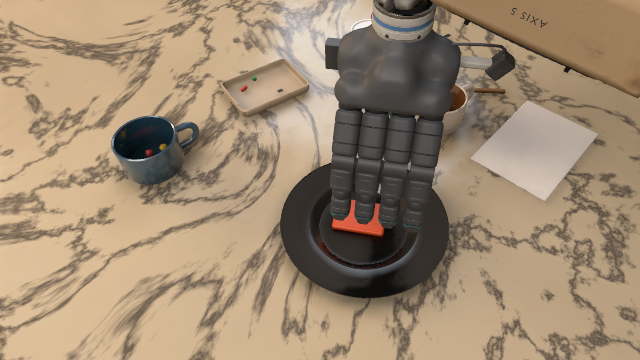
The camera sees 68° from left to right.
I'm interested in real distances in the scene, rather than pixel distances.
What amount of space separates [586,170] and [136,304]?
69.7cm

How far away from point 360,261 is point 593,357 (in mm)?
300

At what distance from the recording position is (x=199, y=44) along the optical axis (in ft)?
3.267

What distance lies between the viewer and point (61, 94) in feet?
2.966

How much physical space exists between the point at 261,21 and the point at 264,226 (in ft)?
1.792

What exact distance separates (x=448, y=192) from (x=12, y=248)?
649mm

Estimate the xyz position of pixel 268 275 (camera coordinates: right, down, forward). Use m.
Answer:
(-0.070, 0.130, 0.645)

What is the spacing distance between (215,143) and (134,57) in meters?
0.323

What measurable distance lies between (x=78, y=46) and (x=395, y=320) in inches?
34.00

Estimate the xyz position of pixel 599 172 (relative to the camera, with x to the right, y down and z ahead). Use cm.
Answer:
(43.9, -1.2, 74.4)

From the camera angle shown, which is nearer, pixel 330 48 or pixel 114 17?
pixel 330 48

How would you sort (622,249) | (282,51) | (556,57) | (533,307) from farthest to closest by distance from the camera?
1. (282,51)
2. (622,249)
3. (533,307)
4. (556,57)

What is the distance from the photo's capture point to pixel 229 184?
2.460 feet

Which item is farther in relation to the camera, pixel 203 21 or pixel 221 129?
pixel 203 21

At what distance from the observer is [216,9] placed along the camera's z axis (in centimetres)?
108.2

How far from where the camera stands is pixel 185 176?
76.3 centimetres

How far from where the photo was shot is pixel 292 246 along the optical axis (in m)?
0.654

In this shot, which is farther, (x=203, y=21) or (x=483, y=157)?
(x=203, y=21)

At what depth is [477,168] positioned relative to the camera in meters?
0.756

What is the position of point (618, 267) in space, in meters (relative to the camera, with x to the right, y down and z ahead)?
(0.402, 0.118, 0.638)

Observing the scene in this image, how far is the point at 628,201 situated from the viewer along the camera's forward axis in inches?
27.82

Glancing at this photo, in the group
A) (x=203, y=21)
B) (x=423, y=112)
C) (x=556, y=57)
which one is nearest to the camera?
(x=556, y=57)

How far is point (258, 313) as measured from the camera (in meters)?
0.611
